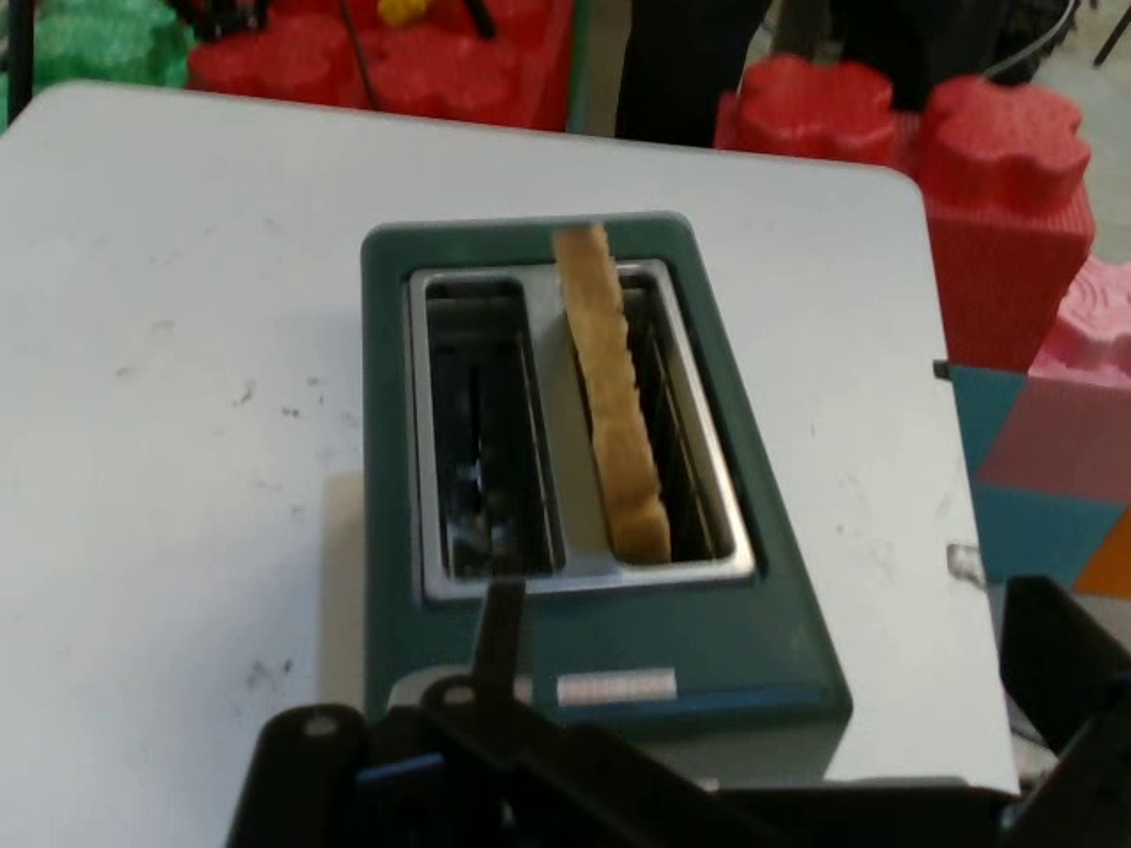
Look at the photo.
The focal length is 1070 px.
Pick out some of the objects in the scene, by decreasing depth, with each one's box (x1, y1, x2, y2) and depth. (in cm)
1. pink plastic block: [977, 378, 1131, 505]; 102.8 cm
2. pink plastic block: [1029, 256, 1131, 389]; 95.8 cm
3. red plastic block: [189, 0, 573, 131]; 92.3 cm
4. red plastic block: [716, 55, 896, 164]; 86.7 cm
5. red plastic block: [914, 78, 1094, 373]; 83.5 cm
6. bread slice: [553, 224, 672, 564]; 29.6 cm

